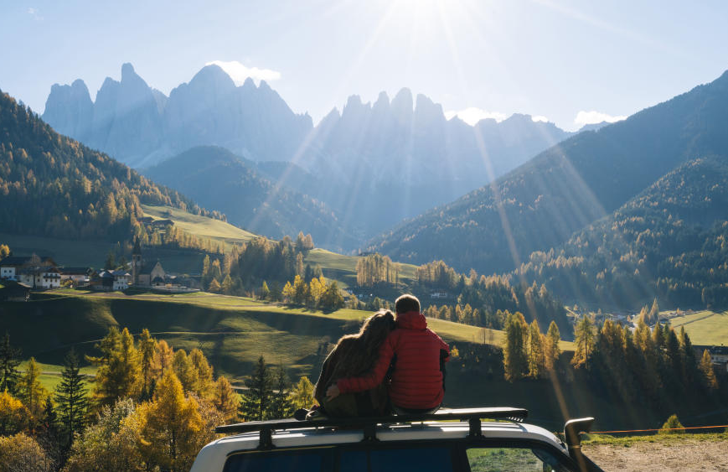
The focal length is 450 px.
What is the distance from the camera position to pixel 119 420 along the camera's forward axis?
43640mm

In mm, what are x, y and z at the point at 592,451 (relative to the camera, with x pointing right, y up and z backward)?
(9363, -8912, -18565)

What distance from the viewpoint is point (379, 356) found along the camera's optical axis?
274 inches

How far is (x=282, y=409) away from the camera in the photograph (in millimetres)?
55154

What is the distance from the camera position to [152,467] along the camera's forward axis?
133ft

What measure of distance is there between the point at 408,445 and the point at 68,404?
66819 mm

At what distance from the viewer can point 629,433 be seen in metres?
62.6

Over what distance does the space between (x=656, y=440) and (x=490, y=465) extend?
19160mm

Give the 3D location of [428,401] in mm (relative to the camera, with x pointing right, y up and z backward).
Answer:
(1032, -2694, -7231)

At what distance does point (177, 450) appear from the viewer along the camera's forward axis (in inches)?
1456

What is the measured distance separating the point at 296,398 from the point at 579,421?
211 feet

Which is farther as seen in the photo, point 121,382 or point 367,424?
point 121,382

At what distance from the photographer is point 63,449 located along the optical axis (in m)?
51.0

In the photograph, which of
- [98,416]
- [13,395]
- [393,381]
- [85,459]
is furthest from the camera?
[13,395]

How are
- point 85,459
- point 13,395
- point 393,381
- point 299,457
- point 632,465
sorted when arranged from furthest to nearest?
point 13,395
point 85,459
point 632,465
point 393,381
point 299,457

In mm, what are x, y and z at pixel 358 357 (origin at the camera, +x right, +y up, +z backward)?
(-79, -1906, -6936)

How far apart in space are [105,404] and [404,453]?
60928 millimetres

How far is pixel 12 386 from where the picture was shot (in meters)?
65.0

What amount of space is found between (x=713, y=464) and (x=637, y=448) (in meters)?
2.97

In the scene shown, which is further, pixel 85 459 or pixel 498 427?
pixel 85 459

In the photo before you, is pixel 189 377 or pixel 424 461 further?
pixel 189 377

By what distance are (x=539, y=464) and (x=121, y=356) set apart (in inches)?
2410

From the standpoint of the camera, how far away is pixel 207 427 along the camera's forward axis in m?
45.6
